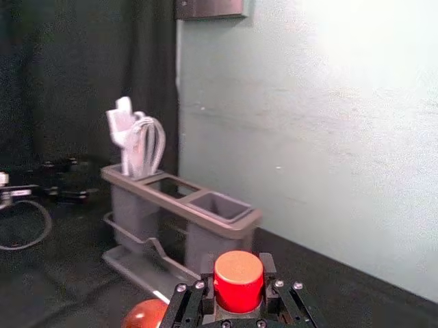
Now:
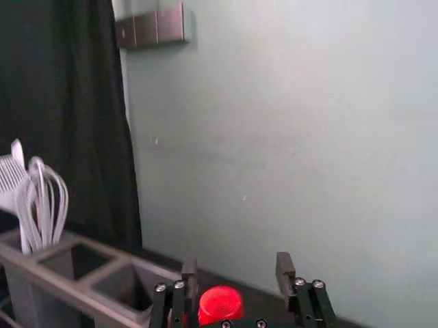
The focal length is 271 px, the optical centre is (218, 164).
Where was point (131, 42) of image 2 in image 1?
[190, 12]
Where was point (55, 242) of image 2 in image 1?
[150, 174]
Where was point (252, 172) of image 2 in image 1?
[289, 146]
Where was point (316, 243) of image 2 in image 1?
[338, 216]
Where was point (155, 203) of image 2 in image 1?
[193, 164]
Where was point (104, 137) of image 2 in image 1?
[156, 99]
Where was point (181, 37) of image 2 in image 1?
[239, 11]
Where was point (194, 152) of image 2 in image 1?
[236, 122]
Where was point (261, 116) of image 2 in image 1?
[305, 95]
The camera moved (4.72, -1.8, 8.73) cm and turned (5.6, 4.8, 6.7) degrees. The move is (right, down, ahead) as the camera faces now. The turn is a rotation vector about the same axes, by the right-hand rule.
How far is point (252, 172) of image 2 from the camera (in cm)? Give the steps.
In image 1: (289, 146)
Lens distortion: small
With the camera's turn undone = (289, 146) rotated by (-5.6, -4.8, -6.7) degrees = (264, 166)
Shift in x = 264 - 252 = 12 px
Pixels from centre = 264 - 218 = 46 px
Depth = (focal length × move right - pixels from centre × move ahead) / shift = (271 × 4.72 - 46 × 8.73) / 12 = (1279.12 - 401.58) / 12 = 877.54 / 12 = 73.1 cm
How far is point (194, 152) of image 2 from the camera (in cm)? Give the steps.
In image 1: (236, 122)
Lens distortion: small
With the camera's turn undone = (236, 122) rotated by (-5.6, -4.8, -6.7) degrees = (210, 148)
Shift in x = 210 - 194 = 16 px
Pixels from centre = 210 - 218 = -8 px
Depth = (focal length × move right - pixels from centre × move ahead) / shift = (271 × 4.72 - (-8) × 8.73) / 16 = (1279.12 - (-69.84)) / 16 = 1348.96 / 16 = 84.3 cm
